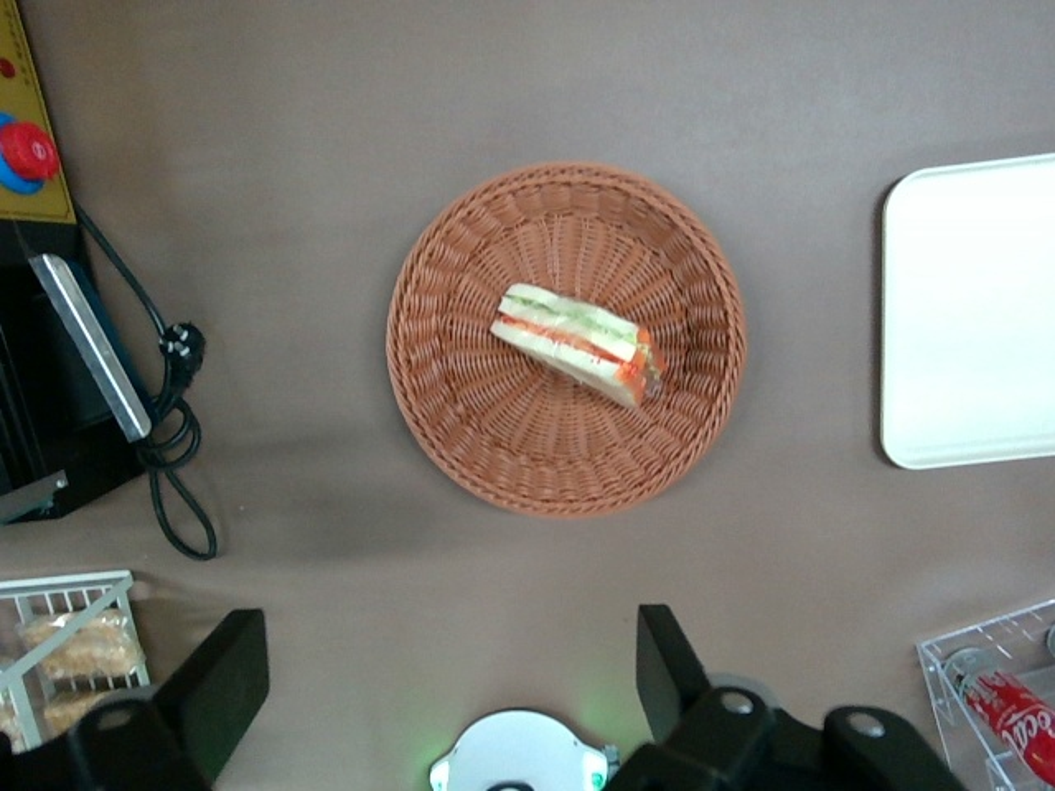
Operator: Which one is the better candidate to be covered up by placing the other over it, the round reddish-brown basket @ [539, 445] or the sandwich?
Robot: the sandwich
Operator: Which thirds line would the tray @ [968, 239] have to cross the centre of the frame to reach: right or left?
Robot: left
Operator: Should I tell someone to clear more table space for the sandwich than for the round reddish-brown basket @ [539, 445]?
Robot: no
